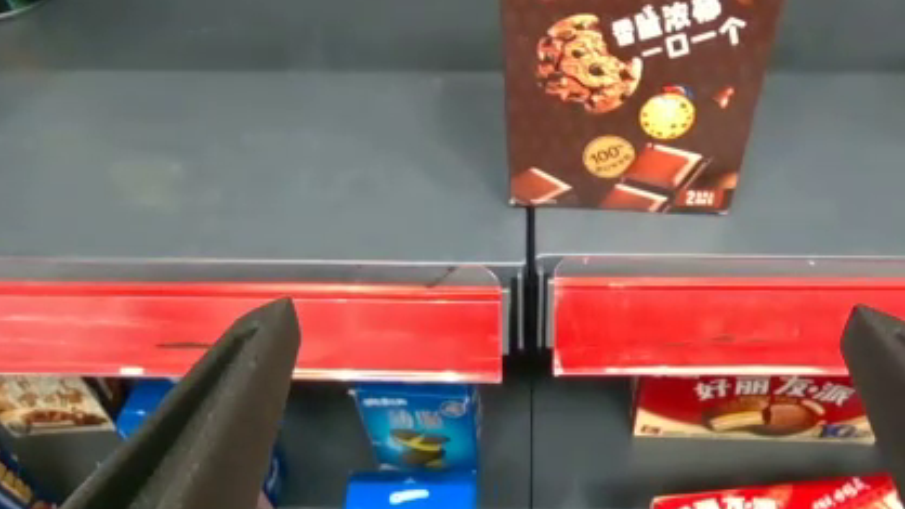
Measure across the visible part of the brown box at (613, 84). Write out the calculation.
Actual size ≈ 9.1 cm
Endpoints: (507, 84), (761, 84)
Size in the image = 761 − 507 = 254 px
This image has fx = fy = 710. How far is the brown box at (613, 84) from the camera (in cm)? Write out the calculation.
Depth = focal length × actual size ÷ size in the image = 710 × 9.1 ÷ 254 = 25.4 cm
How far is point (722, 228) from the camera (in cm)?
29.0
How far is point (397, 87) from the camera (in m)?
0.36
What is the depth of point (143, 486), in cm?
8.4
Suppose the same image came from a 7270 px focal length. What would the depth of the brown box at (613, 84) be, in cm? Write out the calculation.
Depth = focal length × actual size ÷ size in the image = 7270 × 9.1 ÷ 254 = 260.5 cm
